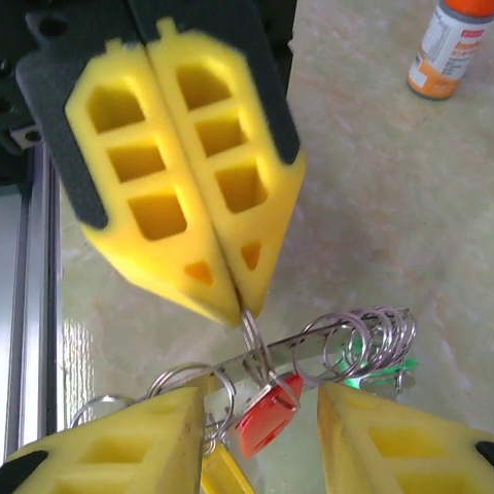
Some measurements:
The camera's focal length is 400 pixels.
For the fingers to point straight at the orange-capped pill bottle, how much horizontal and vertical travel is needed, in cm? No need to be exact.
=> right by 19 cm, then up by 9 cm
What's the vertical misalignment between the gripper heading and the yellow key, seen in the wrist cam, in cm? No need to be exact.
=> down by 14 cm
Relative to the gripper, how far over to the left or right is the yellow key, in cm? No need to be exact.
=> left by 2 cm
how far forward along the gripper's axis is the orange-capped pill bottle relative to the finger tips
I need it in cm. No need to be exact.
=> 35 cm
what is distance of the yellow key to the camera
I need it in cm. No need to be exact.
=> 23 cm
